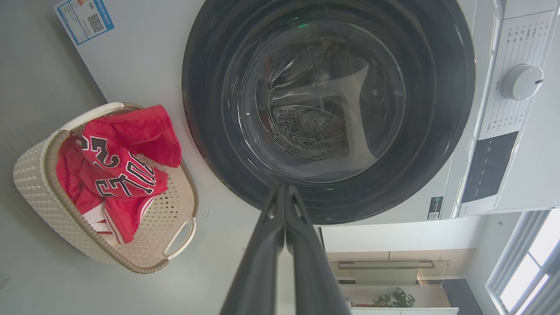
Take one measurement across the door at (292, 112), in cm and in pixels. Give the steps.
True size ≈ 41.4 cm
Edges: (185, 112), (469, 112)
Size in pixels = 469 - 185 = 284 px
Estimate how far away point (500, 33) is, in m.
0.251
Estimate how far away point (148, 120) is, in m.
0.323
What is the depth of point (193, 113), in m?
0.346
